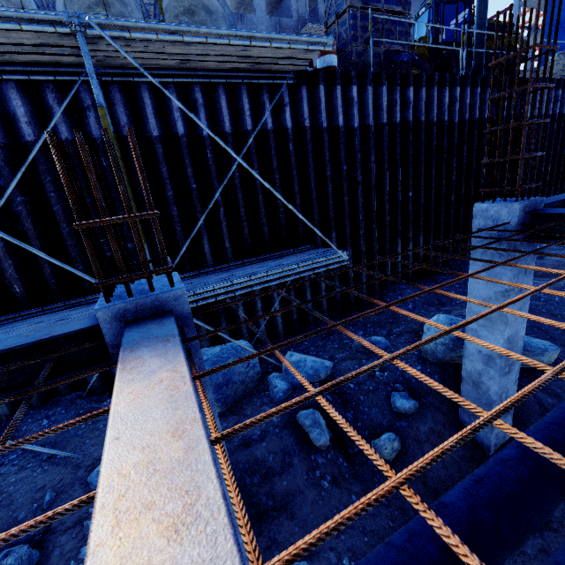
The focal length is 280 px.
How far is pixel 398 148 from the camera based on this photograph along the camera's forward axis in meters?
8.23

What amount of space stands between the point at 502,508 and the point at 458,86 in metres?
10.6

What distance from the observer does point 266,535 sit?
4.02 metres

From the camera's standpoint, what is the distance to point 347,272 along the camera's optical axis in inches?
334

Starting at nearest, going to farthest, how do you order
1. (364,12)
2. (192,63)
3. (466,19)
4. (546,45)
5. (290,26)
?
1. (546,45)
2. (192,63)
3. (364,12)
4. (466,19)
5. (290,26)

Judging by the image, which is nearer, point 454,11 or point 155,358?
point 155,358

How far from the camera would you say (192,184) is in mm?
6086

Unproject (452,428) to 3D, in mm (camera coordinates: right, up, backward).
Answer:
(3309, -2845, -5500)

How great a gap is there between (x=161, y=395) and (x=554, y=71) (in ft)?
65.5

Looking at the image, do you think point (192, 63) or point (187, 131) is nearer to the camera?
point (192, 63)

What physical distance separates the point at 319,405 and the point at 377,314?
395 centimetres

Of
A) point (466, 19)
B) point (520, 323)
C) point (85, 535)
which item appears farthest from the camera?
point (466, 19)

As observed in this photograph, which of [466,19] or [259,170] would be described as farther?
[466,19]

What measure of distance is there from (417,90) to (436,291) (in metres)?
8.65

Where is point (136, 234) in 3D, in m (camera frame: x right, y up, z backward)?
(-1.03, 0.34, -1.99)

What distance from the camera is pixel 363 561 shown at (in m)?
2.76

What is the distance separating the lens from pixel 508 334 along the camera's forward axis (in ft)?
14.6

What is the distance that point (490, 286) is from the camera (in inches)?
174

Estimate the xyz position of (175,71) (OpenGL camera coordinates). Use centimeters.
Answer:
(-205, 401, -539)

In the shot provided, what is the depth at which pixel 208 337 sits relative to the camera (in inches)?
277

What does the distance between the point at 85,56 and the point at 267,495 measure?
665 centimetres

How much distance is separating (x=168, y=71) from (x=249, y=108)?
1.70m

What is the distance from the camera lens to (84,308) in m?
5.10
